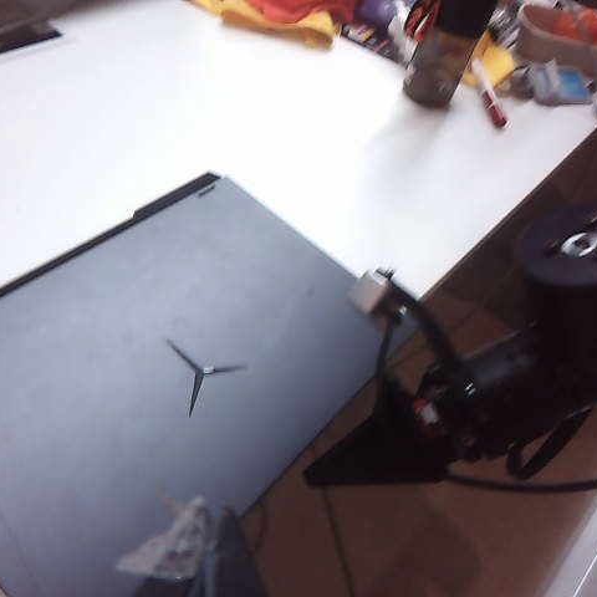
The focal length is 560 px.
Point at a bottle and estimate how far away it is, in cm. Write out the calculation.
Position in the image: (438, 62)
Edge pixels: (426, 36), (470, 57)
Apparent size = sqrt((470 - 426)**2 + (57 - 36)**2) = 49 px
Physical size ~ 6.4 cm
Distance = focal length * physical size / apparent size = 560 * 6.4 / 49 = 73.1 cm
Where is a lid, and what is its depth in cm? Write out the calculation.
Position in the image: (469, 21)
Edge pixels: (438, 19), (489, 19)
Apparent size = 489 - 438 = 51 px
Physical size ~ 6.3 cm
Distance = focal length * physical size / apparent size = 560 * 6.3 / 51 = 69.2 cm
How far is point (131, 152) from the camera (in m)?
0.61
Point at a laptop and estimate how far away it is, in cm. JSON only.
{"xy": [171, 360], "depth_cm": 43.4}
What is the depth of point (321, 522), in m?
1.16
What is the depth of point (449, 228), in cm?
61.6
